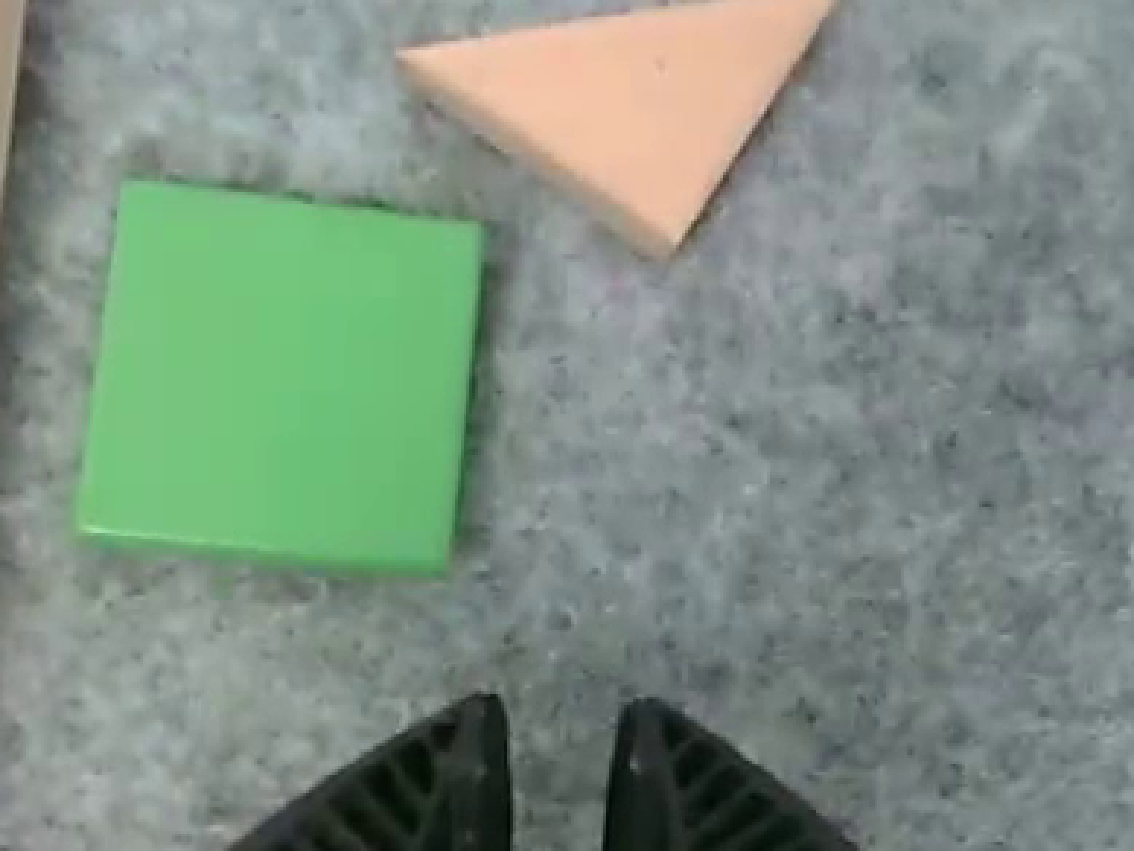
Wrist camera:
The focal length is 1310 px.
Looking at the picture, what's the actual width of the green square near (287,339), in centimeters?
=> 3.4 centimeters
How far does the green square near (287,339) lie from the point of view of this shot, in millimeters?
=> 123 millimeters
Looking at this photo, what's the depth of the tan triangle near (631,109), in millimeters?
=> 130 millimeters
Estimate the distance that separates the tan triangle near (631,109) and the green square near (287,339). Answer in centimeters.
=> 4.1 centimeters
